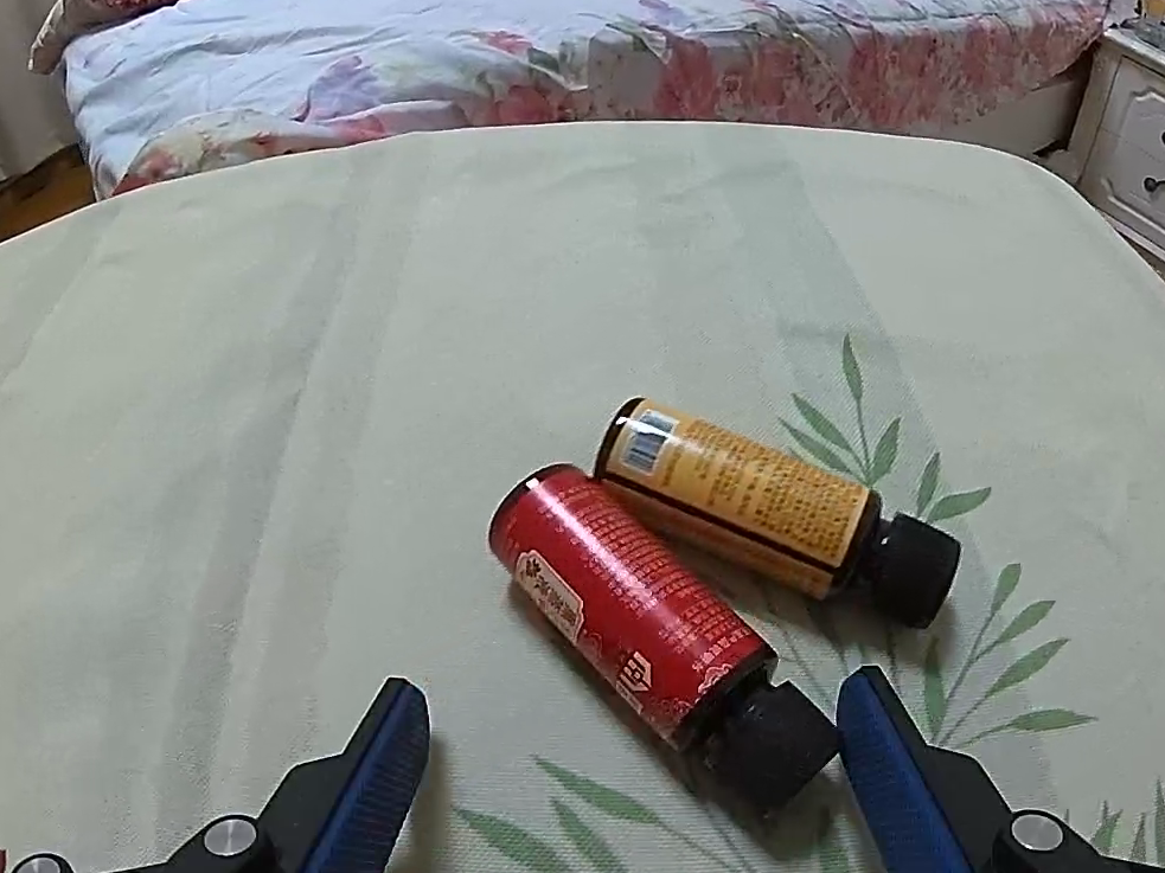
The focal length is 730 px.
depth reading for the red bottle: 115 mm.
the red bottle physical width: 23 mm.
